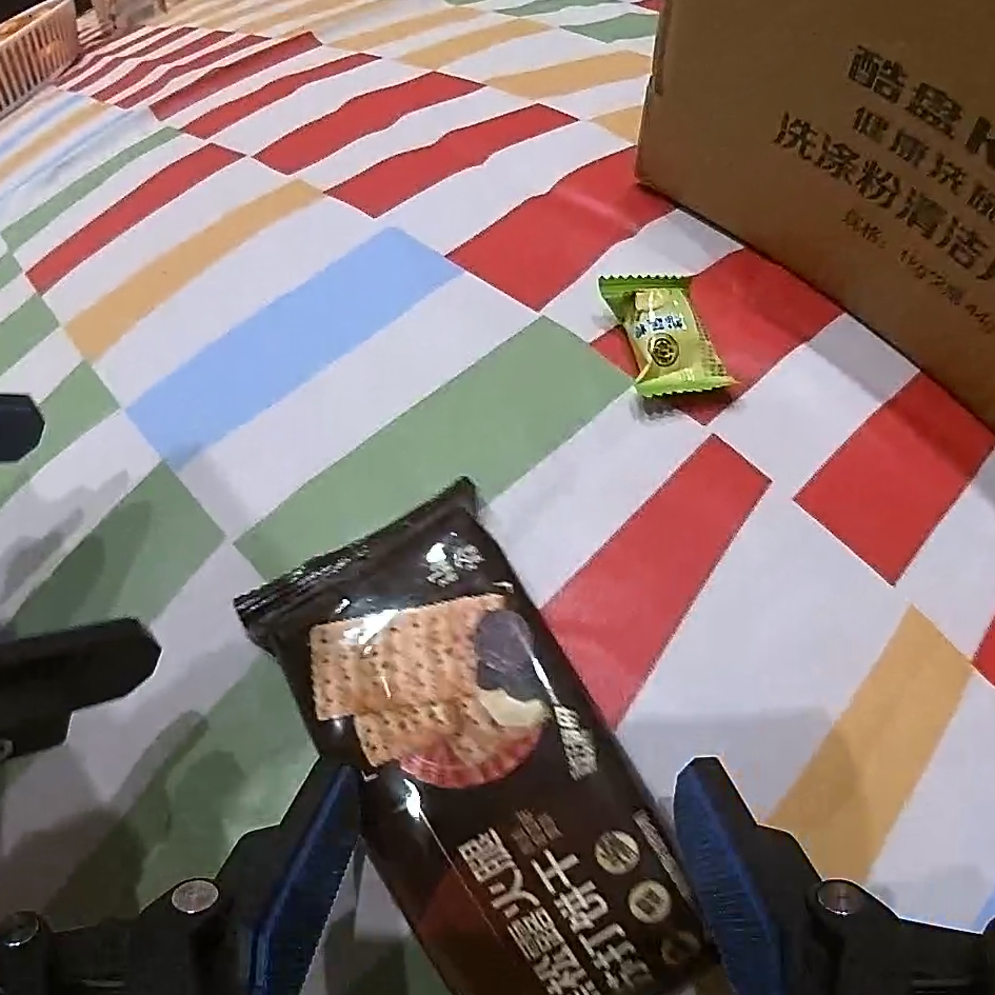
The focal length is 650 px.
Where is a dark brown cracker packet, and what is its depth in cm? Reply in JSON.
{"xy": [510, 827], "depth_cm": 11.6}
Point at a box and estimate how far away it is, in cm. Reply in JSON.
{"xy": [884, 95], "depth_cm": 11.7}
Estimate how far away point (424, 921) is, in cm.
11.3
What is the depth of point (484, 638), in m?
0.130
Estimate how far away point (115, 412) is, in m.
0.172
